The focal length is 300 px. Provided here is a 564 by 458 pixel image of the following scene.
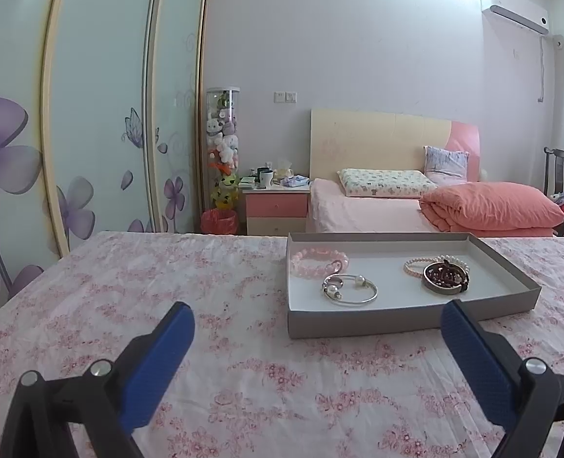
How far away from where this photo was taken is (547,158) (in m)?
1.78

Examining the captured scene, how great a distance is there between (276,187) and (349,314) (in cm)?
187.0

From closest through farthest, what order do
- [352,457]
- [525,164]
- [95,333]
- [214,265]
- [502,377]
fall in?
[502,377]
[352,457]
[95,333]
[214,265]
[525,164]

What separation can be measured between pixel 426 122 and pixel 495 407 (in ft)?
8.25

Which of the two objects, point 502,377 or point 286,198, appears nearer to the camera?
point 502,377

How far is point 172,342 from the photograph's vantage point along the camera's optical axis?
92 millimetres

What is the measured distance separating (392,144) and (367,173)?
1.210 ft

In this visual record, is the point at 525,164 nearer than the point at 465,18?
No

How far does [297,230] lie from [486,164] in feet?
6.15

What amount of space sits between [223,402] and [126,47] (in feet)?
4.86

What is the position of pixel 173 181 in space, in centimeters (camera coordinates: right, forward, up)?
(-71.0, 184.1, 29.8)

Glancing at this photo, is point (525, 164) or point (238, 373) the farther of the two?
point (525, 164)

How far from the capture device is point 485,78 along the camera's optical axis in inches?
78.22

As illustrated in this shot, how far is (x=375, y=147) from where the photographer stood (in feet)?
7.20

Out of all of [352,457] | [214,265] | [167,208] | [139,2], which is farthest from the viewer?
[167,208]

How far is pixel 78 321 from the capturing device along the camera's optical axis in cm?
29.1

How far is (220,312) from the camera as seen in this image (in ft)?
1.09

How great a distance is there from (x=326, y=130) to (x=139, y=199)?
1.44 meters

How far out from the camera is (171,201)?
1.83m

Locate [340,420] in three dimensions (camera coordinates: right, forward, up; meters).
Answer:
(0.041, 0.195, -0.149)

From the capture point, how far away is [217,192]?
2.23m

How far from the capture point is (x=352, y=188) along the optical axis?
1885mm

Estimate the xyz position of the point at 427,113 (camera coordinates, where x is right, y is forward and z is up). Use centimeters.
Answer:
(119.4, 215.0, 97.1)
